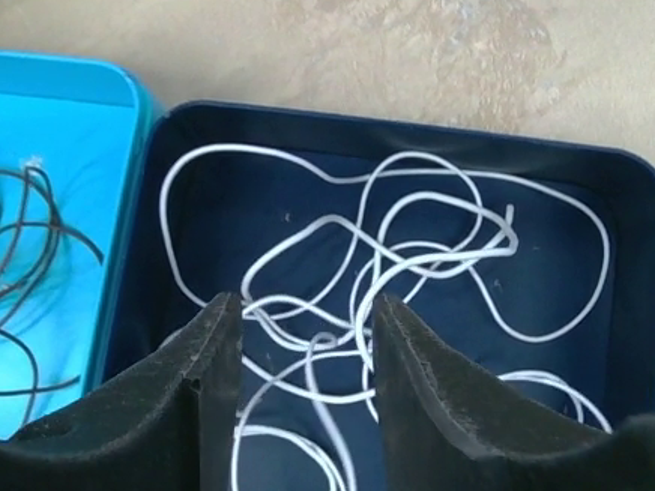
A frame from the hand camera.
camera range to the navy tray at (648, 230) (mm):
234
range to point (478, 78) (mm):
288
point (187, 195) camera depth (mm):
285
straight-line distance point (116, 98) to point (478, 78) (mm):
160
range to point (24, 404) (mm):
281
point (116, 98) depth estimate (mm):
288
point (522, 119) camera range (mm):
283
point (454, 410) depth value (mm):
82
